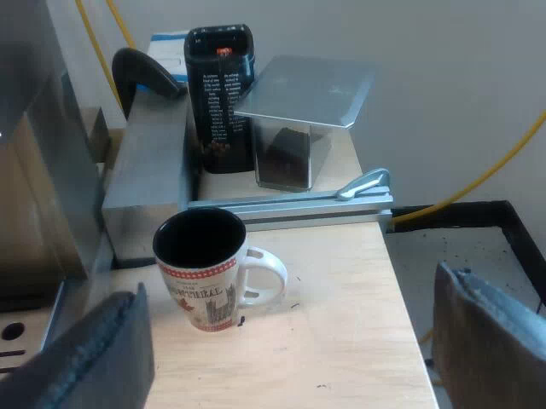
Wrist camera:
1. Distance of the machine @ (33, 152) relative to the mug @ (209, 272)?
16.8cm
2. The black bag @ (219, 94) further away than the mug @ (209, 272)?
yes
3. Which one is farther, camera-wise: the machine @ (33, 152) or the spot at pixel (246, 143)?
the spot at pixel (246, 143)
